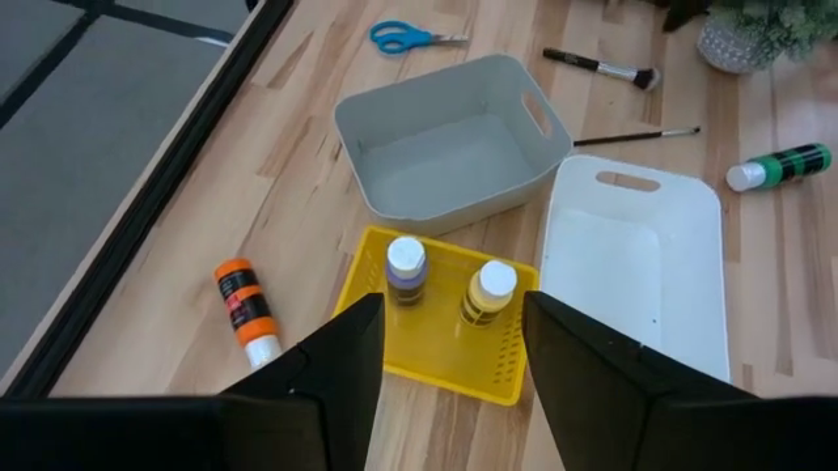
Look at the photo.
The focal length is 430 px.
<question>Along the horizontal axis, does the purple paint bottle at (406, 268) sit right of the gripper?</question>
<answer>no</answer>
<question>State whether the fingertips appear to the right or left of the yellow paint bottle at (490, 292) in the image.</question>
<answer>left</answer>
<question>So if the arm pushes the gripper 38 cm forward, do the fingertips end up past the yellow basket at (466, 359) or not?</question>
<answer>yes</answer>
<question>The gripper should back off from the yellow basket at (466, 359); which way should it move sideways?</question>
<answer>left</answer>
